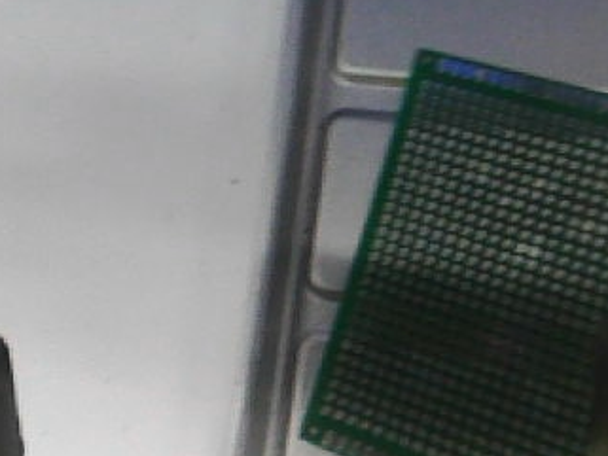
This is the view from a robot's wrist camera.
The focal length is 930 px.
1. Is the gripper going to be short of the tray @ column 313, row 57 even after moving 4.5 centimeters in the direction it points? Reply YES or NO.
YES
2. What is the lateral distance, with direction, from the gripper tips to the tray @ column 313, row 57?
0.2 centimeters right
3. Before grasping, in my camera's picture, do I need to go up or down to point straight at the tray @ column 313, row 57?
up
